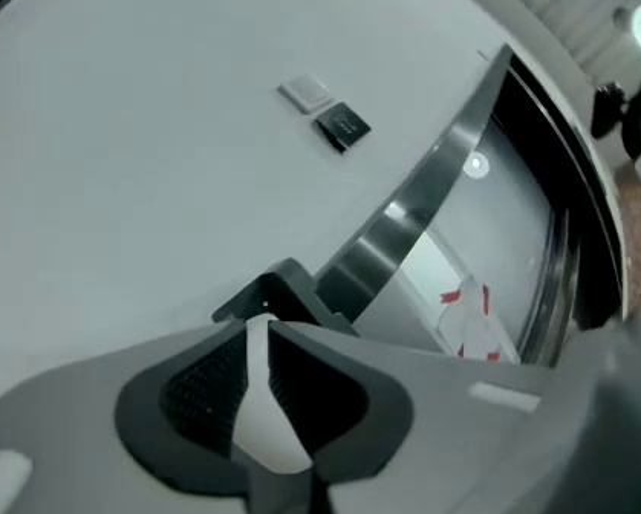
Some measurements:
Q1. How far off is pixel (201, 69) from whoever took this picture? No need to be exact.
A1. Approximately 32 centimetres.

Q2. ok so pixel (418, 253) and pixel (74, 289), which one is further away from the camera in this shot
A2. Pixel (418, 253).

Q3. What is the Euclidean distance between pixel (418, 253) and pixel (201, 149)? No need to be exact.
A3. Approximately 61 centimetres.

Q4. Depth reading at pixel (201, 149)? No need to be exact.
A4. Approximately 31 centimetres.

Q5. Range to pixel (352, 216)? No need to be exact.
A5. Approximately 39 centimetres.

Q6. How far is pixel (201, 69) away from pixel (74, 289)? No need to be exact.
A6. Approximately 47 centimetres.

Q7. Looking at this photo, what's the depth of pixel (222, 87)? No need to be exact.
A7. Approximately 33 centimetres.

